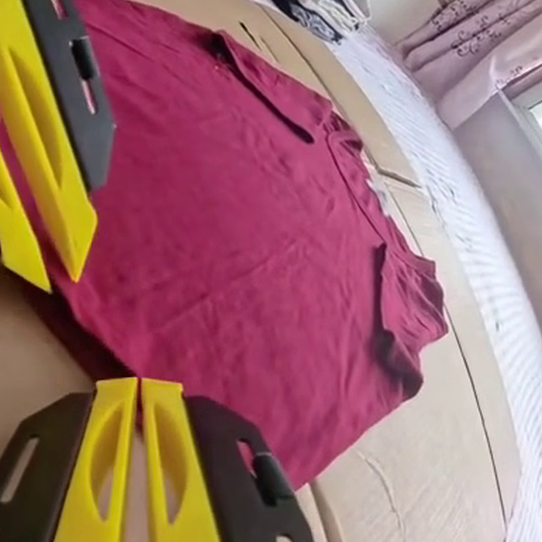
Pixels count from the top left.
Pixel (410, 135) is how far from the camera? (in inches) About 70.7 inches.
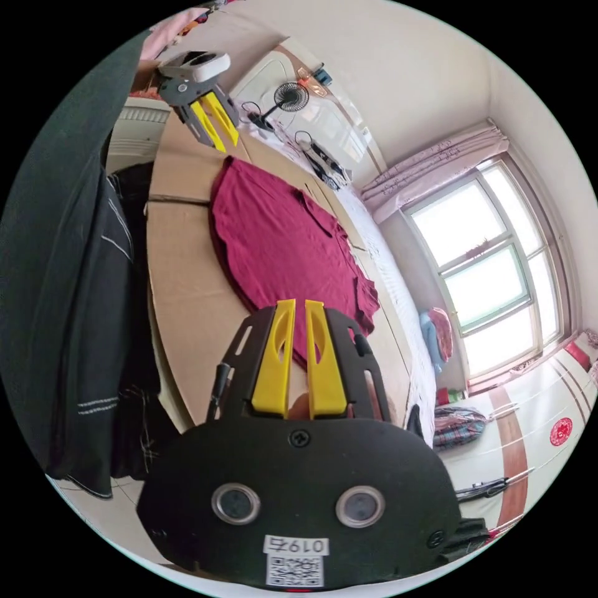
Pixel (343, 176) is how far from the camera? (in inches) About 56.4 inches.
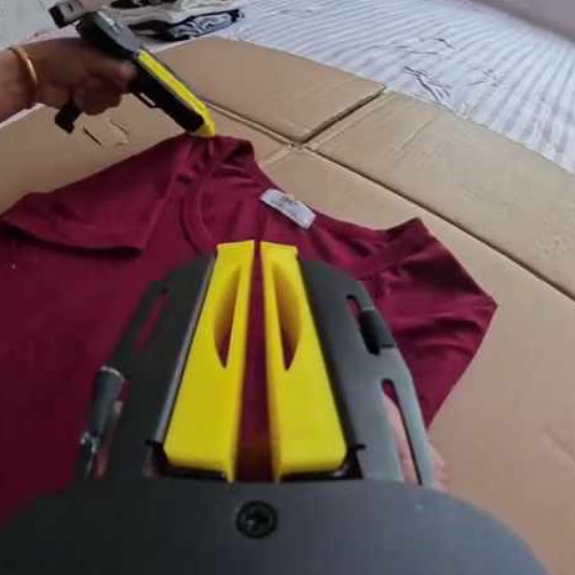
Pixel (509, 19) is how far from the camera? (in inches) About 59.4 inches.
